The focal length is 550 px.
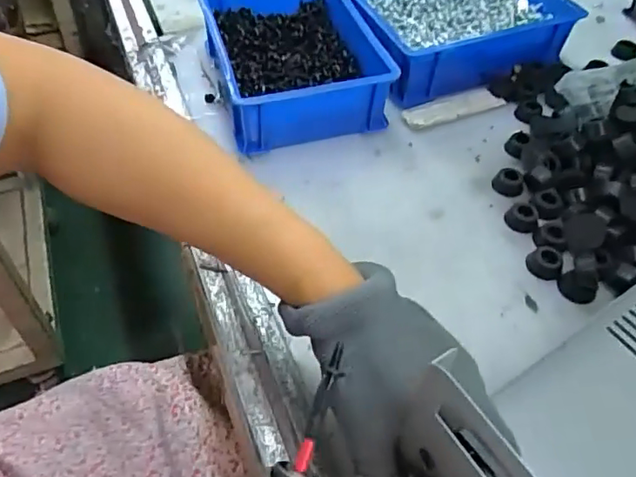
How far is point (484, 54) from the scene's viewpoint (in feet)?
1.692

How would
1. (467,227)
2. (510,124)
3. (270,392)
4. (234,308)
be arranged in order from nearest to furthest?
(270,392)
(234,308)
(467,227)
(510,124)

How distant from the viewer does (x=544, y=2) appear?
0.566m

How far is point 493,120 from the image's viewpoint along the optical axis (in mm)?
524

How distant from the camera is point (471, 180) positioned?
475 millimetres

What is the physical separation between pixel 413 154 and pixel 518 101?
0.133 metres

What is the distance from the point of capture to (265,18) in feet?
1.856

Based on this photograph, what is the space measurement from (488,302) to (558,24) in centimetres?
29.3

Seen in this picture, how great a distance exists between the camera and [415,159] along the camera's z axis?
488 millimetres

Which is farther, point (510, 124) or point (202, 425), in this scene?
point (510, 124)

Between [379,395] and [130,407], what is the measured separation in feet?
0.913

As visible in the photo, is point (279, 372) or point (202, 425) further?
point (202, 425)

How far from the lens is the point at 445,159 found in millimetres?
489

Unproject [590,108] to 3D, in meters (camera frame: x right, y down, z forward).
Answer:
(0.235, -0.115, 0.493)

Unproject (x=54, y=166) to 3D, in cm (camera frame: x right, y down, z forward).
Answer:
(-14.5, -4.0, 29.1)

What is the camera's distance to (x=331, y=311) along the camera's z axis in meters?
0.270

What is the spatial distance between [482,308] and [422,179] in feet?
0.402

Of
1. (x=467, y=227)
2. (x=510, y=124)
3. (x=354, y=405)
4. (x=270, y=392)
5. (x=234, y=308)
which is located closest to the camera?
(x=354, y=405)

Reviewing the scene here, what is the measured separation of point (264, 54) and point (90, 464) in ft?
1.263

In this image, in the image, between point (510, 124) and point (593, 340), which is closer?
point (593, 340)

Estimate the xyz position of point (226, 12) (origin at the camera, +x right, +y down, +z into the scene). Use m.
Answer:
(-0.095, -0.235, 0.547)

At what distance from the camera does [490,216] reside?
1.489ft

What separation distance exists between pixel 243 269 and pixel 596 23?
55.0 cm
